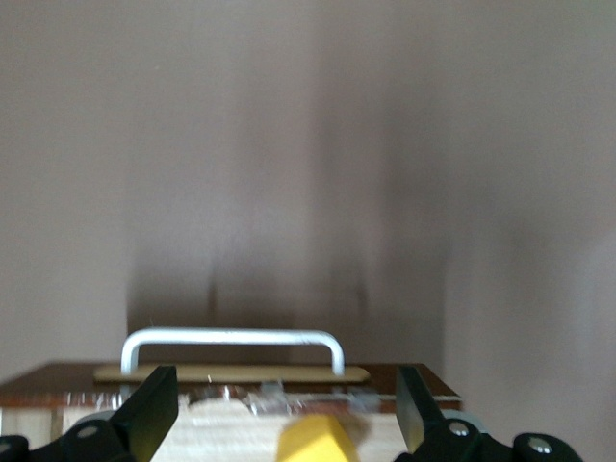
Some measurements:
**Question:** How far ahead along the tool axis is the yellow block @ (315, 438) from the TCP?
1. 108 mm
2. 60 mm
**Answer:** 1

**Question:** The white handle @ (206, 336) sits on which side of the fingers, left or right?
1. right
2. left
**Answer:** 2

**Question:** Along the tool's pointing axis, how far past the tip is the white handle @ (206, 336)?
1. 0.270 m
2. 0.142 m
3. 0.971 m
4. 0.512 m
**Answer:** 2

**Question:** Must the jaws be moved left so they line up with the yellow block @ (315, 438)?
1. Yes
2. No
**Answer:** 2

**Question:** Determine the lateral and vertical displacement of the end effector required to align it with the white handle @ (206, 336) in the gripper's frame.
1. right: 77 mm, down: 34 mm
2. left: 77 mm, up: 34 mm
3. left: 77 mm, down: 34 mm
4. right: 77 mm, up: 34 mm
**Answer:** 3

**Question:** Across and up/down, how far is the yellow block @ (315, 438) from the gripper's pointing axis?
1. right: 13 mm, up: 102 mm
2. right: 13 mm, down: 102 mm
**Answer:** 2

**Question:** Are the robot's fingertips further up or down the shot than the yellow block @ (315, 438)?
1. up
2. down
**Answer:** 1

